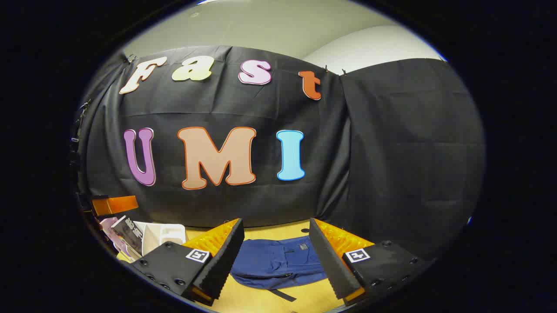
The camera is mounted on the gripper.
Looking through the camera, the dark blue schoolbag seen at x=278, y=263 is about 14.1 inches away.
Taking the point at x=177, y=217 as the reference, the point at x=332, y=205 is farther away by 12.7 inches.
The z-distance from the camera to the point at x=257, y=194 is 26.8 inches.
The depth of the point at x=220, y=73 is 22.5 inches.
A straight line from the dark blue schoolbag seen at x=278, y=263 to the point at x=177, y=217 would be 22.8 inches long.
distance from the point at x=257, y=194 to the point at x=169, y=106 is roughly 27.0 inches
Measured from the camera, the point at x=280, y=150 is 28.2 inches away.
